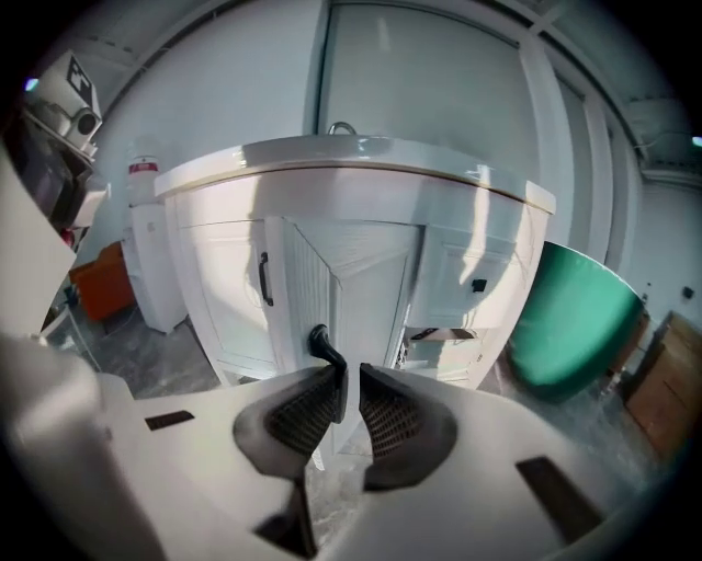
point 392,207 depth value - 0.268 m
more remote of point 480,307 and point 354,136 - point 480,307
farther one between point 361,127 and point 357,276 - point 361,127
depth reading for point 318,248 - 0.300 m
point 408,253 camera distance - 0.297 m
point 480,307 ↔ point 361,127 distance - 0.918 m
